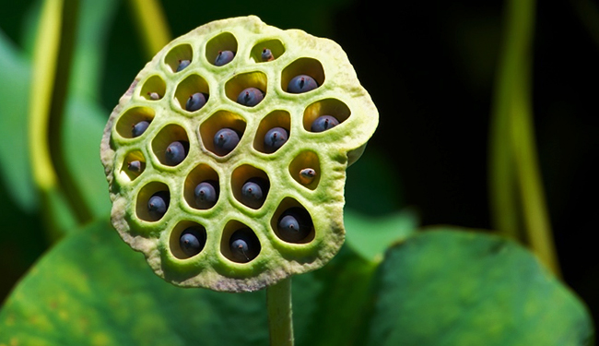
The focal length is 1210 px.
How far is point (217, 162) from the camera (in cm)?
42.5
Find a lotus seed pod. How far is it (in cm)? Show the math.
Position in the image: (236, 160)
Edges: (158, 273), (319, 38)
Size in the image = sqrt((319 - 158)^2 + (273 - 38)^2) = 285 px
Physical size: about 10.0 cm
Depth = focal length * physical size / size in the image = 1210 * 10.0 / 285 = 42.5 cm
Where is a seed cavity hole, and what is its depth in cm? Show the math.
Position in the image: (222, 132)
Edges: (205, 148), (240, 115)
Size in the image = sqrt((240 - 205)^2 + (148 - 115)^2) = 48 px
Physical size: about 1.7 cm
Depth = focal length * physical size / size in the image = 1210 * 1.7 / 48 = 42.9 cm
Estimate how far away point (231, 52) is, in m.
0.448
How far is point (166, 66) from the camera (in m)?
0.452
